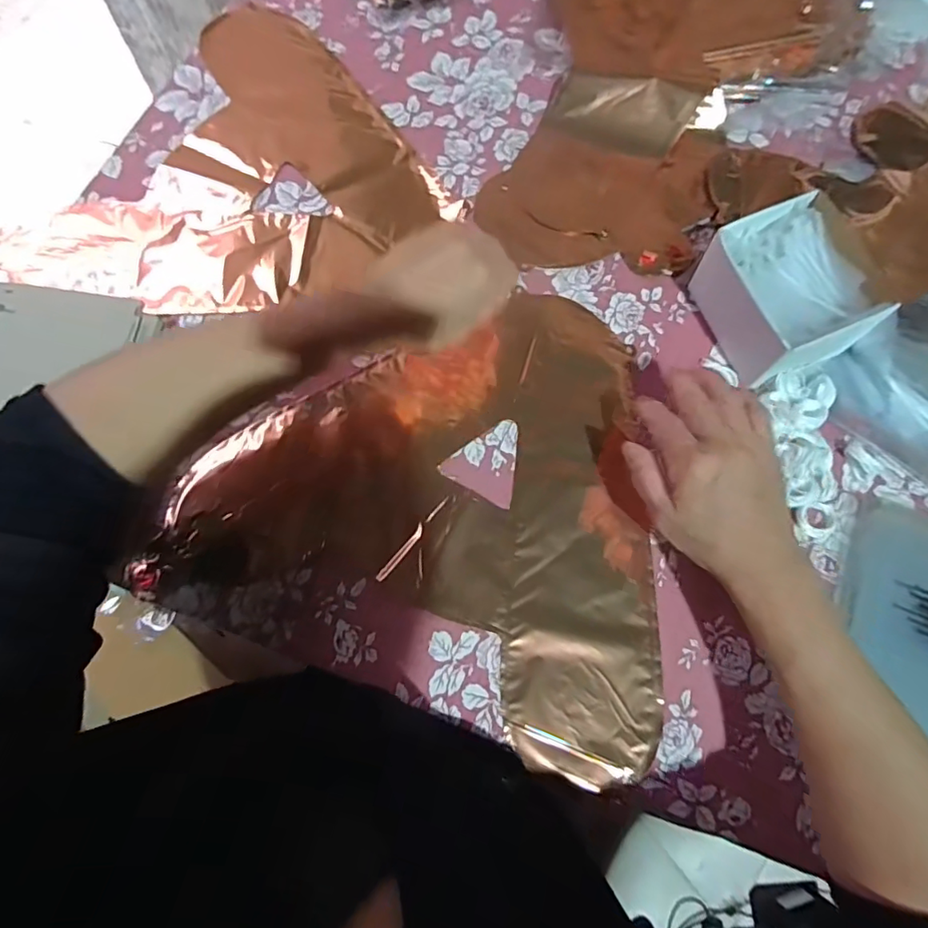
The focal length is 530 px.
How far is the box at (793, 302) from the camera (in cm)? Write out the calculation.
Edge pixels: (722, 353), (860, 271)
True size ≈ 13.2 cm
Size in the image = √((860 − 722)² + (353 − 271)²) = 161 px
Distance = focal length × true size ÷ size in the image = 530 × 13.2 ÷ 161 = 43.5 cm
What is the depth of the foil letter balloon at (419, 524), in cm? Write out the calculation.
Edge pixels: (124, 574), (652, 574)
True size ≈ 43.1 cm
Size in the image = 652 − 124 = 528 px
Distance = focal length × true size ÷ size in the image = 530 × 43.1 ÷ 528 = 43.3 cm
